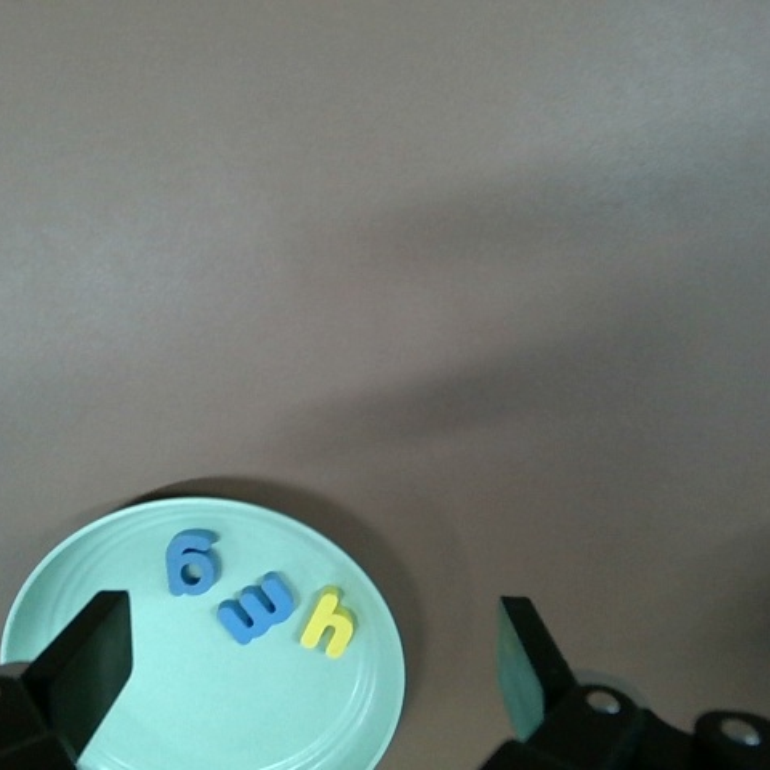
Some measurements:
To get the tool pointing straight at the pale mint-green round plate located at 209,701, which way do I go and by how much (meters)? Tell me briefly. -> 0.069 m left and 0.121 m down.
Determine the axial distance between the fingertips and the blue letter located at 262,608. [meters] Tell me briefly. -> Roughly 0.148 m ahead of the tips.
if the hand moves 0.3 m straight ahead, does it still fall short of the pale mint-green round plate located at 209,701
(Y/N) -> N
need to line the fingers up with the blue letter located at 262,608, which way, left or right? Tell me briefly. -> Left, as far as I can tell.
